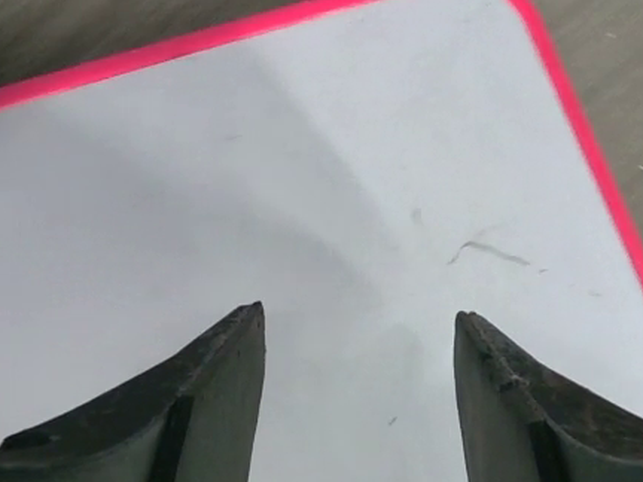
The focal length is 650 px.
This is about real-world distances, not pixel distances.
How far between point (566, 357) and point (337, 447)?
0.226 feet

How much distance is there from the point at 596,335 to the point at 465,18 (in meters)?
0.10

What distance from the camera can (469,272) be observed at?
17.4cm

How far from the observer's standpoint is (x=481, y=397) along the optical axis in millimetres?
107

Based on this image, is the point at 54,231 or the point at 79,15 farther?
the point at 79,15

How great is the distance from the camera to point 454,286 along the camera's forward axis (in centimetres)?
17.3

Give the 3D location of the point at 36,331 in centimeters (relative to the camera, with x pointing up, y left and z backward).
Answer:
(-2.2, 6.8, -15.8)

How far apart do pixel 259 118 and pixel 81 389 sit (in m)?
0.08

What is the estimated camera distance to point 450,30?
17.5 cm

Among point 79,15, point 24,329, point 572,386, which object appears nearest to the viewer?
point 572,386

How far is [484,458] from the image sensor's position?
4.16 inches

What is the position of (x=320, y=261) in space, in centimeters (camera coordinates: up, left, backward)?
(-0.5, 0.0, -16.8)

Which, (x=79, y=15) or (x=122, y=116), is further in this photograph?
(x=79, y=15)

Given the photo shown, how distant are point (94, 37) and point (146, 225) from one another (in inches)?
2.60

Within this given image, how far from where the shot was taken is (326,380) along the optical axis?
16.8 cm

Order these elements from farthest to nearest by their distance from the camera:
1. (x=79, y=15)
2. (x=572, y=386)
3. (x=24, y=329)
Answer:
(x=79, y=15), (x=24, y=329), (x=572, y=386)

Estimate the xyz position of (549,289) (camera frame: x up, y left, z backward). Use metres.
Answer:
(-0.014, -0.064, -0.177)

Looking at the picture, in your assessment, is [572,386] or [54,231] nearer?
[572,386]

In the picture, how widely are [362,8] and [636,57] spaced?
0.15 m

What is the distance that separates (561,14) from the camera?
9.17 inches

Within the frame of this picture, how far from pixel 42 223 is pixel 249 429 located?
0.239 ft

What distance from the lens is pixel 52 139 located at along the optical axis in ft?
0.52

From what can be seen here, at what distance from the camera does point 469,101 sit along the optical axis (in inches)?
6.89
